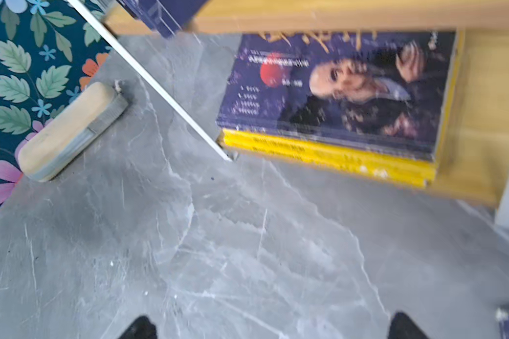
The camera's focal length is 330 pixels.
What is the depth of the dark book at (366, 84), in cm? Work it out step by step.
True size ≈ 20.5 cm
Edge pixels: (234, 63), (446, 97)
Apparent size = √((446 - 234)² + (97 - 63)²) = 215 px
Depth = focal length · true size / apparent size = 330 · 20.5 / 215 = 31.5 cm
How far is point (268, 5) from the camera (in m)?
0.186
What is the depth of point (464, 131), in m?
0.279
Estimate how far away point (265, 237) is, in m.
0.345
